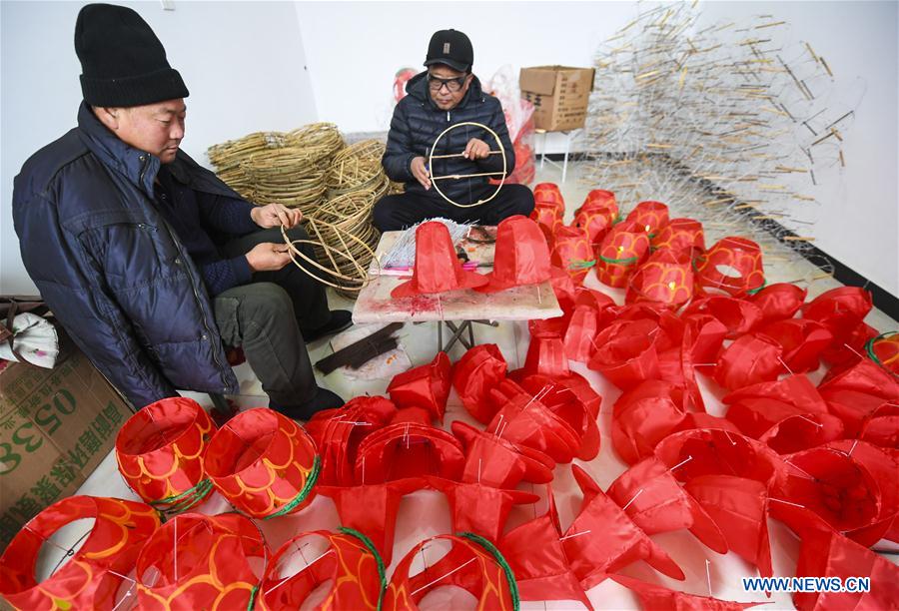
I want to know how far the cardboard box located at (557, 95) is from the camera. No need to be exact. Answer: Roughly 273 cm from the viewpoint.
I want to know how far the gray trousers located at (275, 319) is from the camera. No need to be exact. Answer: Roughly 124 cm from the viewpoint.
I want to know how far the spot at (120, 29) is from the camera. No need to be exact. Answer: Roughly 97 cm from the viewpoint.
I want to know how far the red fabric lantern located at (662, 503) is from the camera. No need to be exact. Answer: Roughly 102 cm from the viewpoint.
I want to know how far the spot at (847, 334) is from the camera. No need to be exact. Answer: Roughly 150 cm from the viewpoint.
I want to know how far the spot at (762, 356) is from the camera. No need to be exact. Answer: Roughly 134 cm from the viewpoint.
